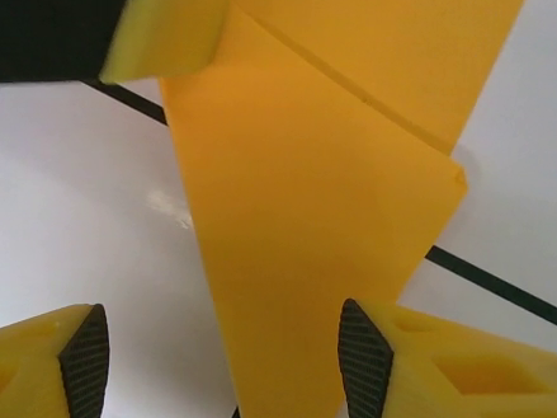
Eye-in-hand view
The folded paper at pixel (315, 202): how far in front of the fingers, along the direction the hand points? 1.5 inches.
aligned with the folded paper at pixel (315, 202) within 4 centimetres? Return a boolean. True
